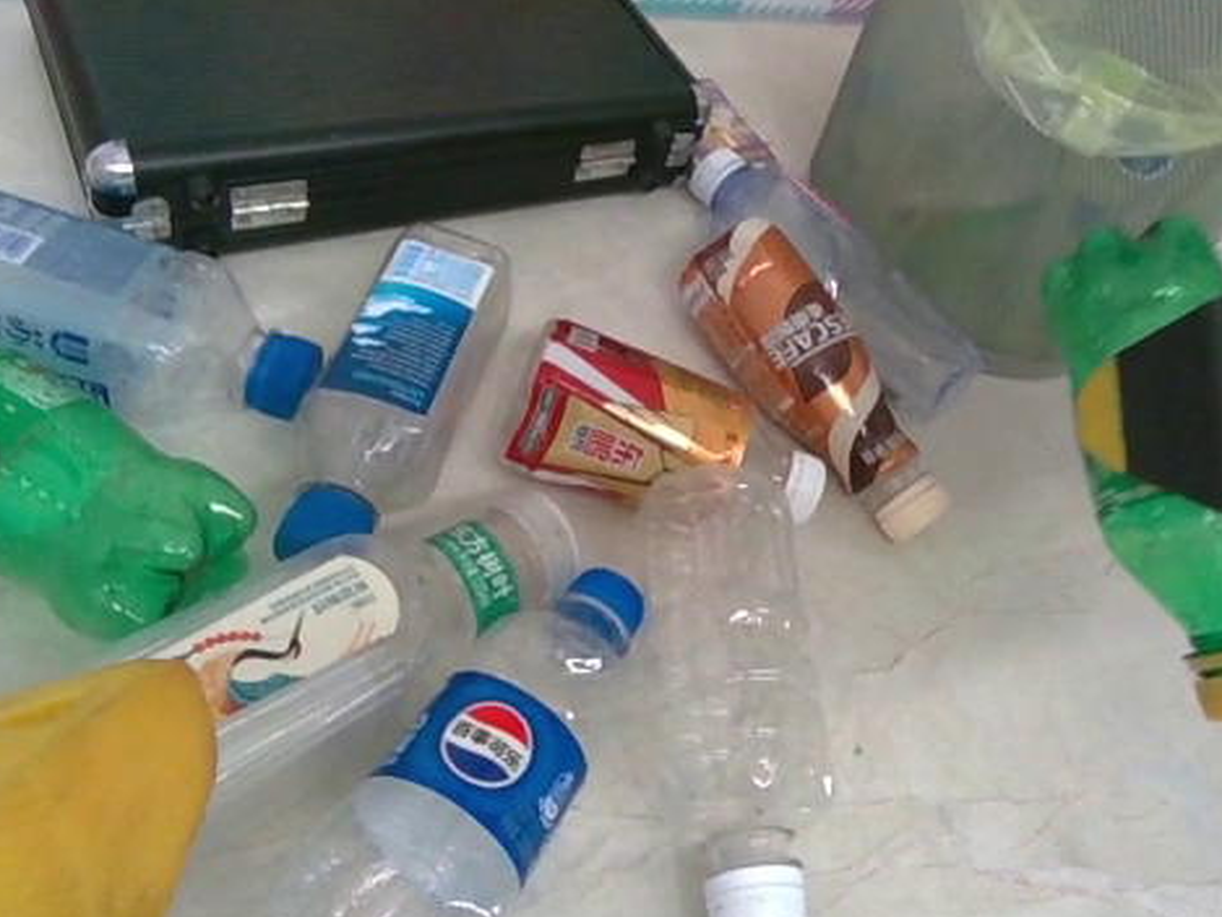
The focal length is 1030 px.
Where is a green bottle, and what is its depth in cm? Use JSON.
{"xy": [40, 488], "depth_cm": 31.1}
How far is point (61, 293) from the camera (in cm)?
35.9
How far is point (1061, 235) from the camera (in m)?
0.491
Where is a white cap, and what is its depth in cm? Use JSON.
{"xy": [759, 905], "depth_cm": 30.3}
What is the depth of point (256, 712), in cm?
28.5
